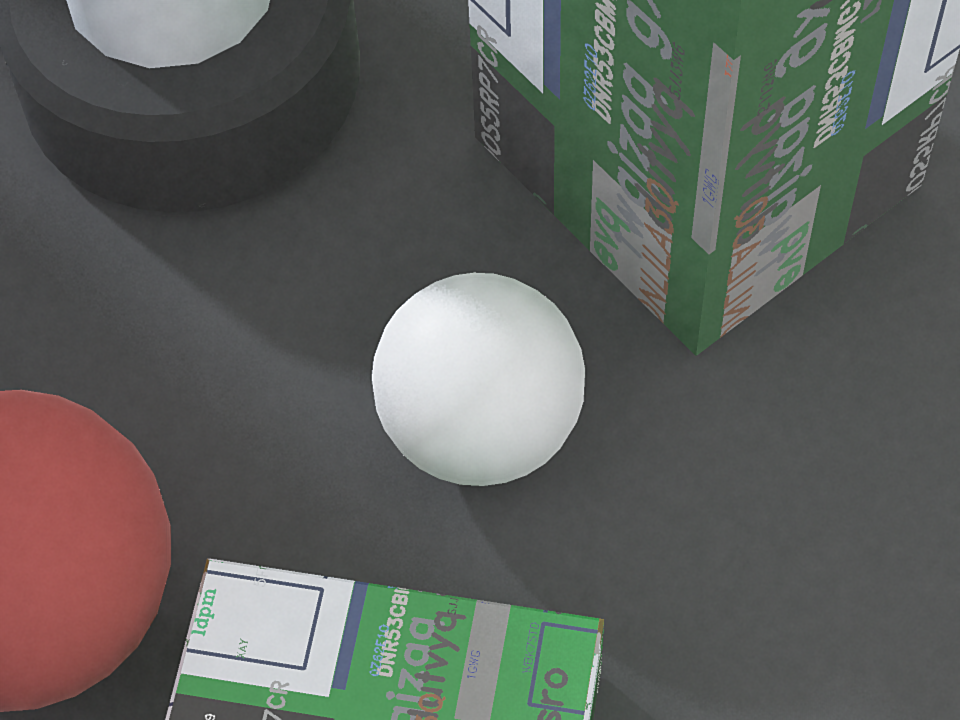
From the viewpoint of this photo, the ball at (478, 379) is 16.1 inches away.
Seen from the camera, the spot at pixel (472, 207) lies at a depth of 18.8 inches.
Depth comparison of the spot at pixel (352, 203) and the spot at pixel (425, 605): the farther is the spot at pixel (352, 203).
